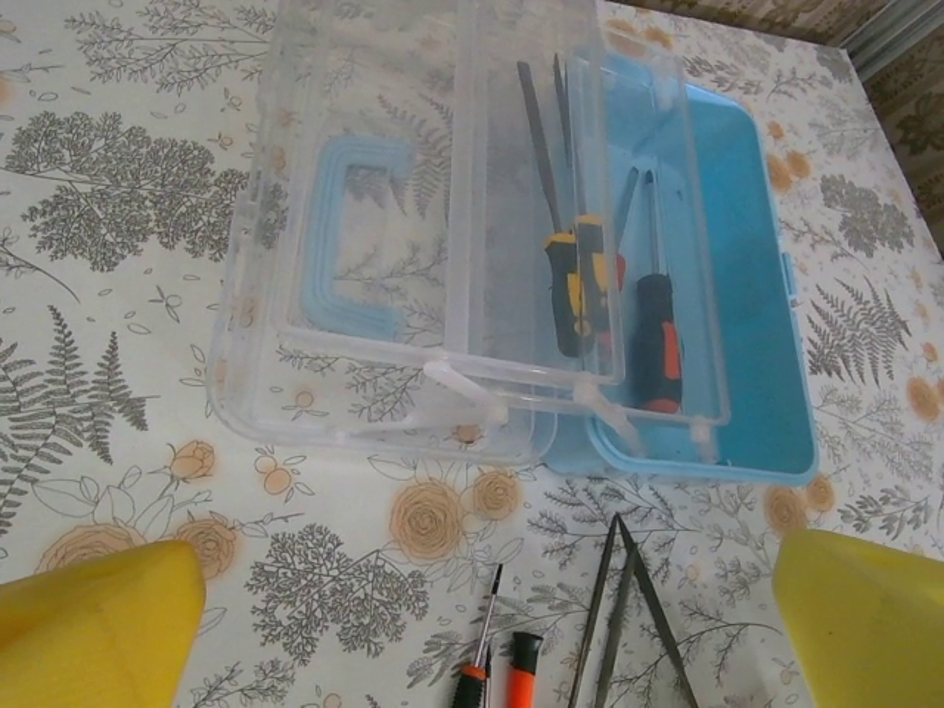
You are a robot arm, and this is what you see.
is the blue box near [752, 339] more right than the gripper fingers
Yes or no? Yes
Tell me whether the jaws would still fall short of the blue box near [752, 339] once pushed 52 centimeters along their axis. Yes or no? No
